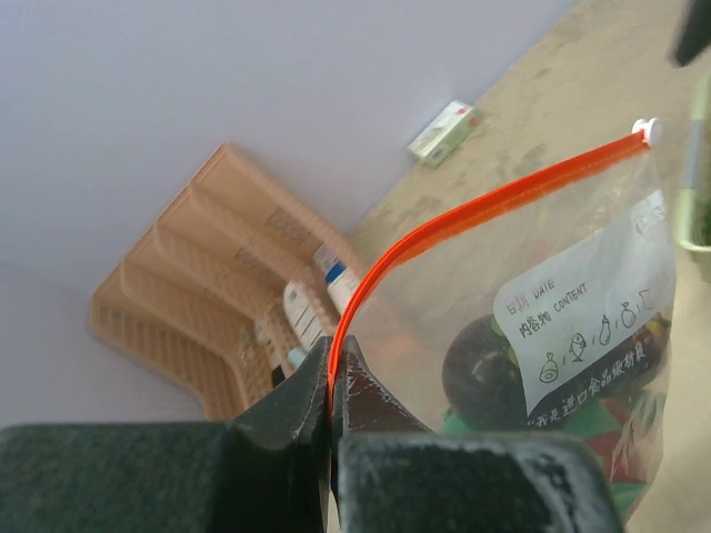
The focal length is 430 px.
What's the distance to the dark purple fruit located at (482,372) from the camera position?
174 mm

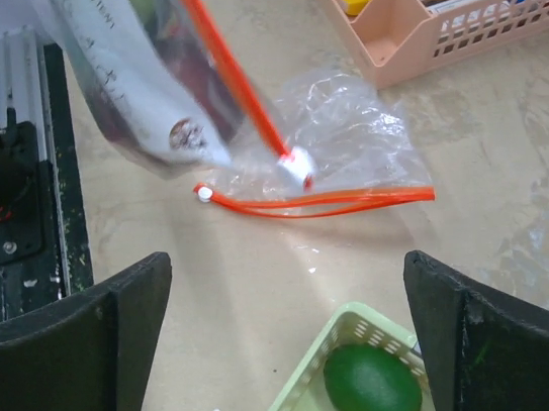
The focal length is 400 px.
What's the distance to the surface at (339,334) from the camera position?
339 mm

